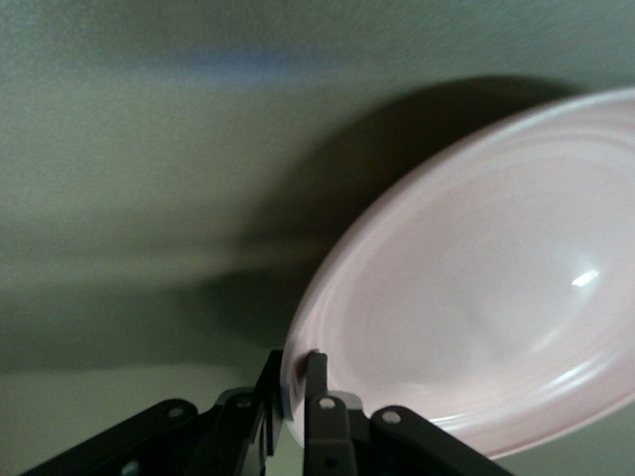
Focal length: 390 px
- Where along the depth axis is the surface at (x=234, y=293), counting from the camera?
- approx. 14.5 cm
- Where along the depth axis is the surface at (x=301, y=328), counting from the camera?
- approx. 13.0 cm
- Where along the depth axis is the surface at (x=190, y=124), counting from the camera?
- approx. 10.9 cm
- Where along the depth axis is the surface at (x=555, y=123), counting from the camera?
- approx. 12.0 cm
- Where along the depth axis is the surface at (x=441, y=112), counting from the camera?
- approx. 12.0 cm
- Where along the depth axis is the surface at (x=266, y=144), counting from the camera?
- approx. 11.5 cm
